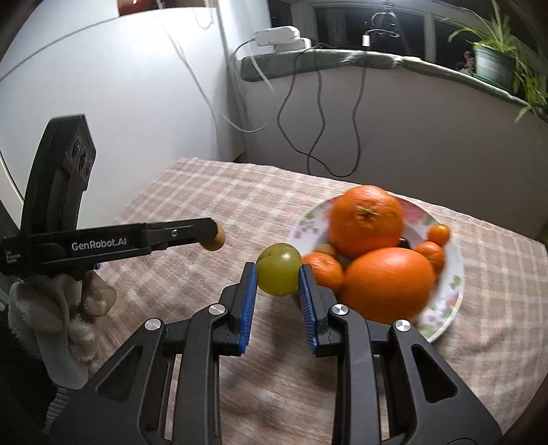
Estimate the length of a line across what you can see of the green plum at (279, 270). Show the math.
Physical size ~ 3.3 cm
Edge pixels: (279, 243), (279, 296)
Apparent size = 296 - 243 = 53 px
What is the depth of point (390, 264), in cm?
12.5
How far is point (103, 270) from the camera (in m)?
0.235
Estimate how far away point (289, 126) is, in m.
0.556
